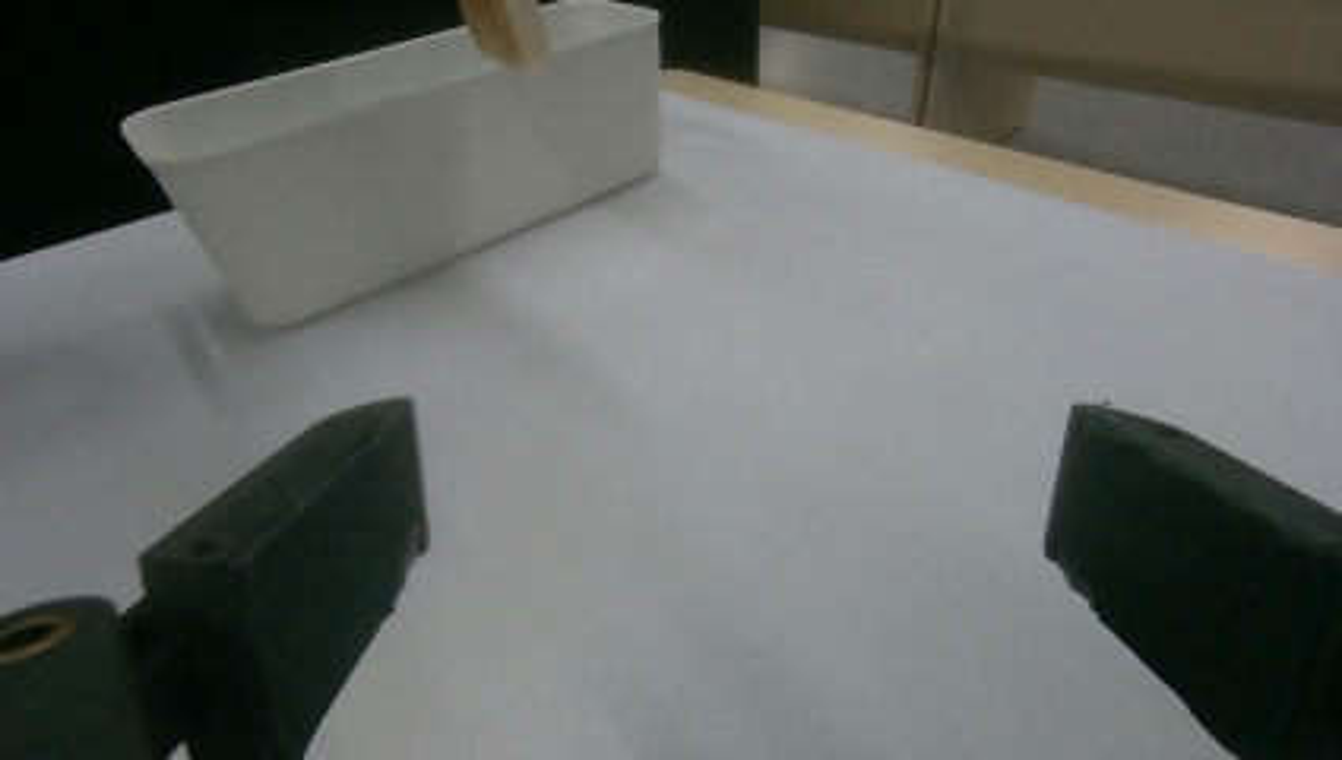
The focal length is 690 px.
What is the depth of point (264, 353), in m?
0.341
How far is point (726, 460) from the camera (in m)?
0.261
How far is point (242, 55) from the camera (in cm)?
54.4
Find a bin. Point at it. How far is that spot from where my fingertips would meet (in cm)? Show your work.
Where the fingertips would meet: at (724, 419), depth ≈ 11.2 cm
Bin: at (413, 140), depth ≈ 34.2 cm
Forward = object depth - fingertip depth = 34.2 - 11.2 = 23.0 cm
Right of the fingertips ≈ -13.7 cm
Down from the fingertips ≈ -12.5 cm
Straight-line distance = √(forward² + right² + down²) = √(23.0² + (-13.7)² + (-12.5)²) = 29.5 cm
